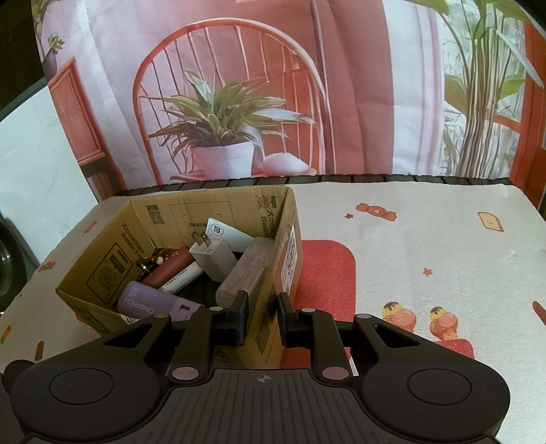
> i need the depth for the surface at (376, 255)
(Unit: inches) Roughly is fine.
11 in.
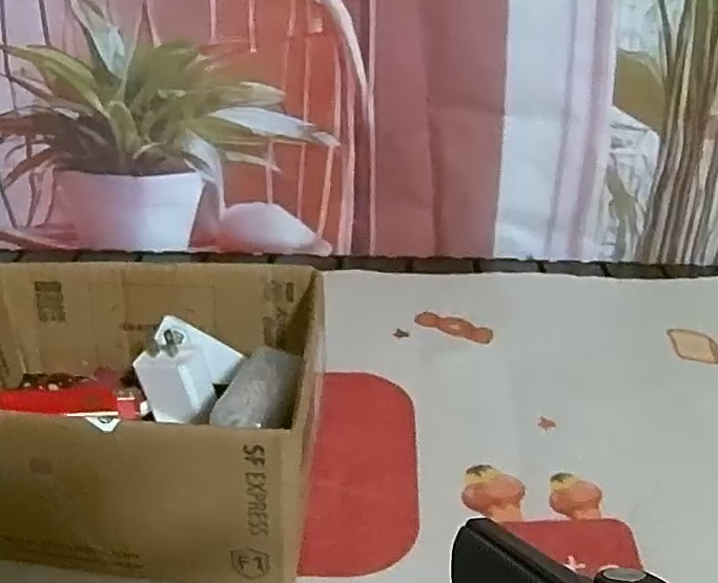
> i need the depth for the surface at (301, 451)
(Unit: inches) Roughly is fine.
13 in.
